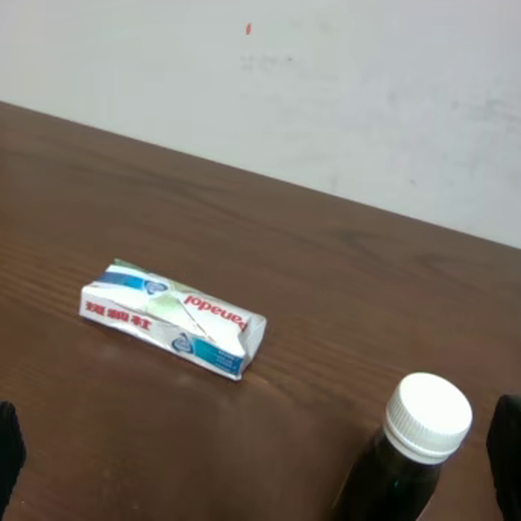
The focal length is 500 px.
- In a selfie-style mirrored version of this photo, is the white cap at (427,413) on the left side?
A. no B. yes
- B. yes
- After spinning the image a half circle, would the white cap at (427,413) lie left or right of centre?
A. left B. right
- A. left
